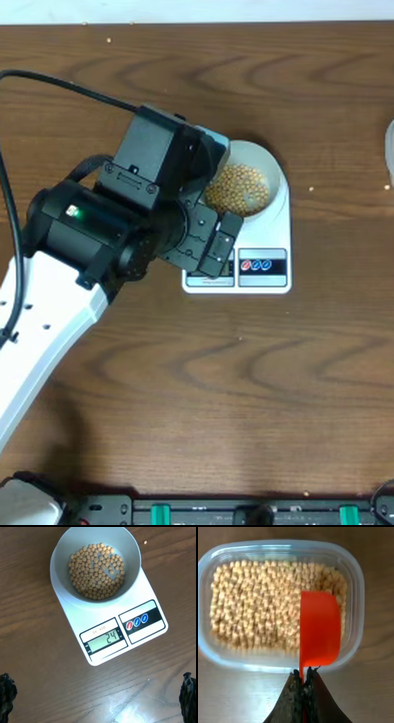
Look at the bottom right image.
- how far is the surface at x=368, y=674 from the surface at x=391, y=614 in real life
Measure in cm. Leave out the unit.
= 8.3
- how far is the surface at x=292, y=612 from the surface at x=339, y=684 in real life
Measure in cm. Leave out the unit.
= 12.1
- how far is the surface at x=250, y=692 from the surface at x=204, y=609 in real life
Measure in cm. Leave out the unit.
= 13.6
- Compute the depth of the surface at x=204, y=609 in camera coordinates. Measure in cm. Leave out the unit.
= 17.3
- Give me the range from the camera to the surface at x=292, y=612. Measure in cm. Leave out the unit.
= 19.0
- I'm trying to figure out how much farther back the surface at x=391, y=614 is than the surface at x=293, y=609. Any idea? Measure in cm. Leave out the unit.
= 3.2
